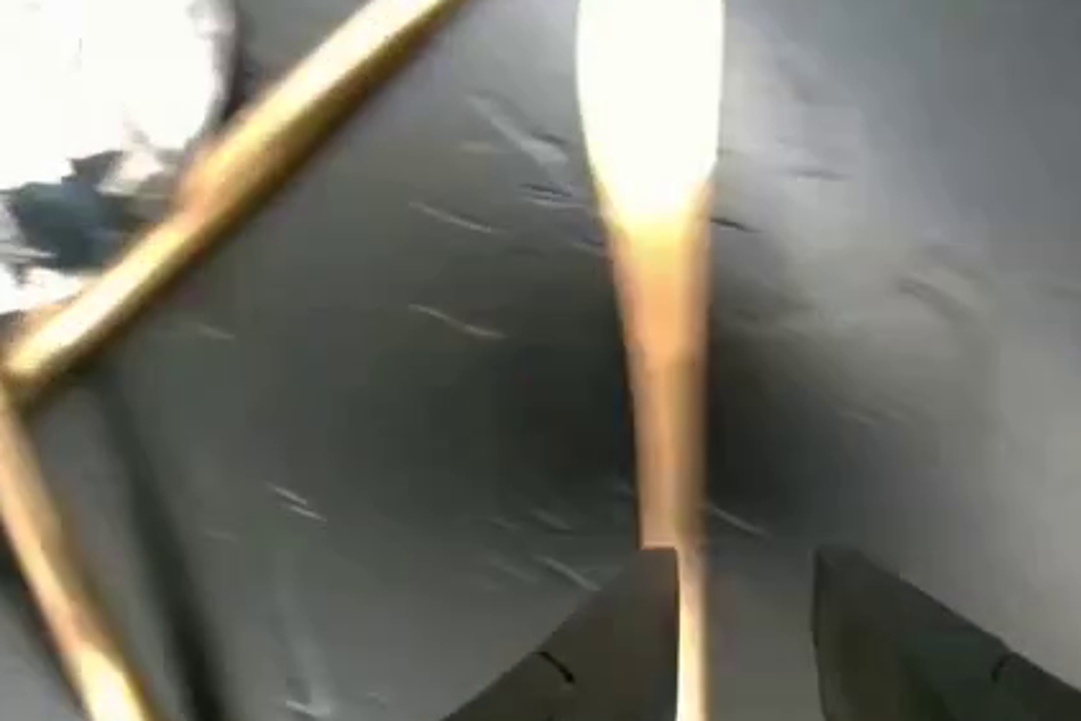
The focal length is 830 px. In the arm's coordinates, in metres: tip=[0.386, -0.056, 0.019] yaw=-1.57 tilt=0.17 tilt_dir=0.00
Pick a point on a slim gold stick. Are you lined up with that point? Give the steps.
Slim gold stick: at (111, 689)
Where the gripper would land: (728, 535)
Offset right in the picture: about -0.094 m
Offset up in the picture: about -0.022 m
Picture right, in the arm's axes = (cos(yaw), sin(yaw)) = (cos(-1.57), sin(-1.57)) = (0.001, -1.000)
Picture up, in the arm's axes = (-sin(yaw), cos(yaw)) = (1.000, 0.001)
Move = offset right * picture right + offset up * picture up = -0.094 * (0.001, -1.000) + (-0.022) * (1.000, 0.001) = (-0.022, 0.094) m
Target = tip + move = (0.386, -0.056) + (-0.022, 0.094) = (0.364, 0.038) m
Distance to move = sqrt((-0.022)^2 + 0.094^2) = 0.097 m
Lined up (within 0.02 m)? 0.097 >= 0.02, so no
